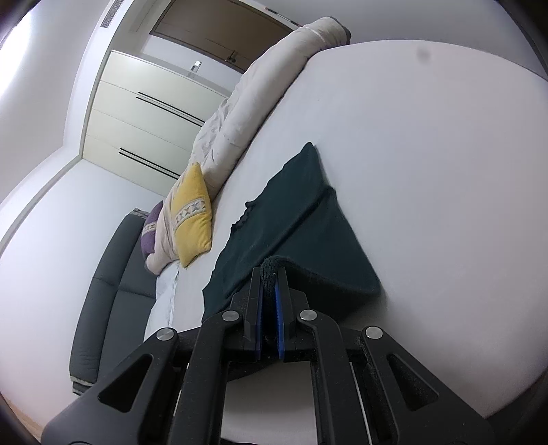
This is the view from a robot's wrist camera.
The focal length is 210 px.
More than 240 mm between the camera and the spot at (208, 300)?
Yes
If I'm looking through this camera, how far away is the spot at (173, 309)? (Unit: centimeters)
Roughly 112.2 cm
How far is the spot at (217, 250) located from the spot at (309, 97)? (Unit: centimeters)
Roughly 57.7 cm
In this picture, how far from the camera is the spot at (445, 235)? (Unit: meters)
Roughly 0.150 m
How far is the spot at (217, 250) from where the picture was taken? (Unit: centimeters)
Roughly 73.3 cm
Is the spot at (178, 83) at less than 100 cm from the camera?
No
